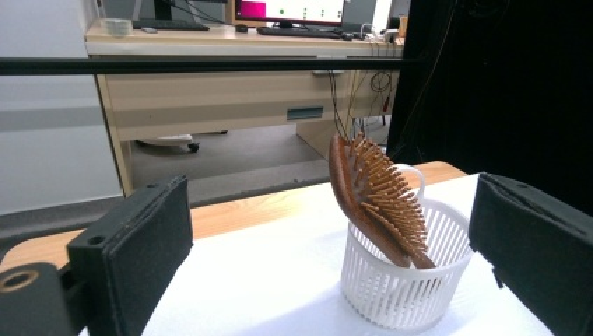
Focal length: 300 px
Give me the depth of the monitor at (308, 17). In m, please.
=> roughly 1.674 metres
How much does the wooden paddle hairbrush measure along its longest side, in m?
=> roughly 0.136 metres
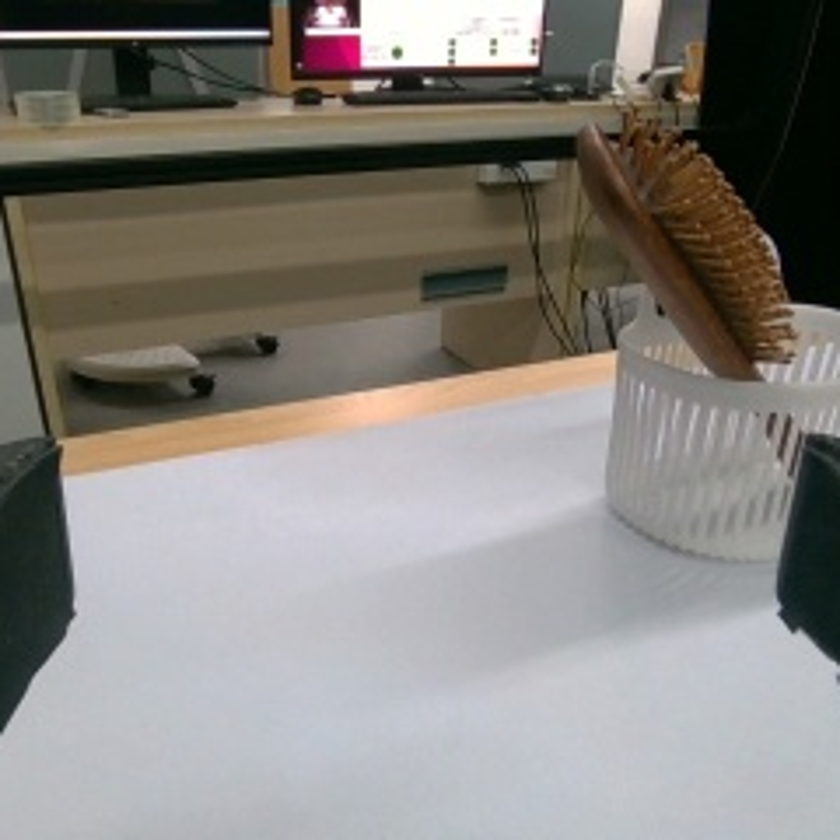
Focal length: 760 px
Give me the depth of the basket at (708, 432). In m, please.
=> roughly 0.326 metres
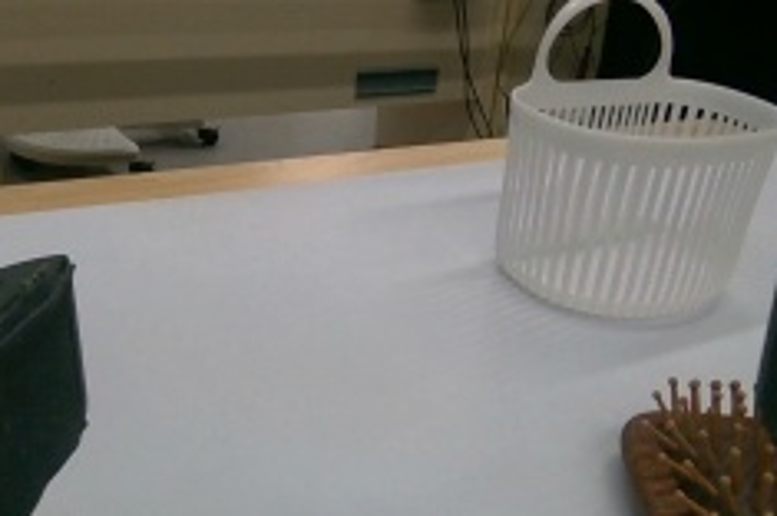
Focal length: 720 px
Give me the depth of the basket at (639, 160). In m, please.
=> roughly 0.301 metres
